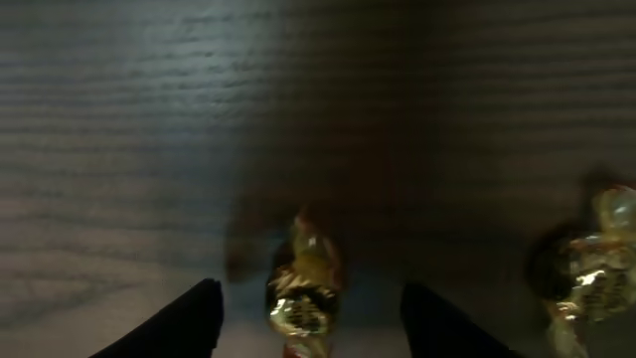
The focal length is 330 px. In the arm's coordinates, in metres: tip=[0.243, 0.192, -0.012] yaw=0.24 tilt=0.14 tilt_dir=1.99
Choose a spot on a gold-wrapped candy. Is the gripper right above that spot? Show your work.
Gold-wrapped candy: at (302, 288)
Where the gripper would land: (317, 282)
Error right in the picture ≈ -0.005 m
Error up in the picture ≈ 0.001 m
Picture right, in the arm's axes = (cos(yaw), sin(yaw)) = (cos(0.24), sin(0.24)) = (0.971, 0.238)
Picture up, in the arm's axes = (-sin(yaw), cos(yaw)) = (-0.238, 0.971)
Move = error right × picture right + error up × picture up = -0.005 × (0.971, 0.238) + 0.001 × (-0.238, 0.971) = (-0.005, 0.000) m
Goal = tip + move = (0.243, 0.192) + (-0.005, 0.000) = (0.238, 0.192) m
Distance to move = √((-0.005)² + 0.000²) = 0.005 m
Lined up (within 0.02 m)? 0.005 < 0.02, so yes
